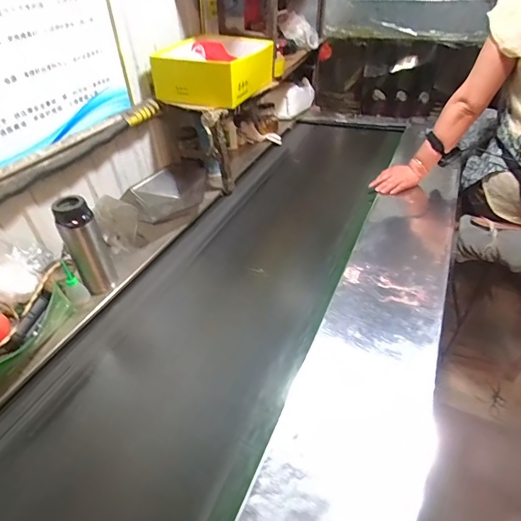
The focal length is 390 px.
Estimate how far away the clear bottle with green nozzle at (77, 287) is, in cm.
91.3
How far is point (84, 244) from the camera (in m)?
0.879
